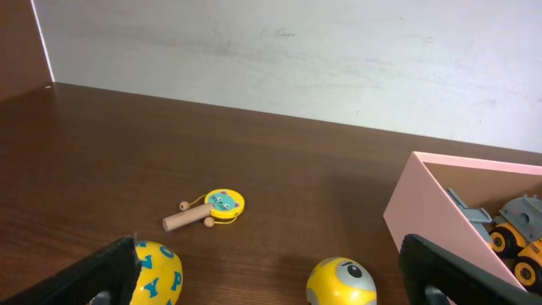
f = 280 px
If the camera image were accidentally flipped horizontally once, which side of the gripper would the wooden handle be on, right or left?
right

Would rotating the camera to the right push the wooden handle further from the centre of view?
yes

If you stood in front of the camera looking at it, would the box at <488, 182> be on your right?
no

